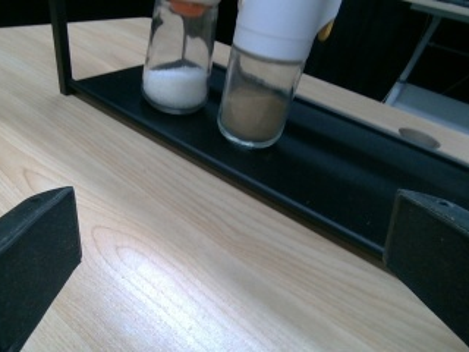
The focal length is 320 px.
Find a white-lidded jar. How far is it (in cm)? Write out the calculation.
Pixel: (179, 57)
Edge pixels: (149, 51), (210, 59)
Span in the image = sqrt((210 - 149)**2 + (59 - 51)**2) = 62 px
Real span ~ 5.5 cm
Distance = focal length * real span / span in the image = 320 * 5.5 / 62 = 28.4 cm
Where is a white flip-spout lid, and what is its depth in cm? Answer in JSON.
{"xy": [280, 25], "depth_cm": 21.3}
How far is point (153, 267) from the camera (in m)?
0.178
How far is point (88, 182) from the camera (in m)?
0.226
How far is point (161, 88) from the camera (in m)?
0.290
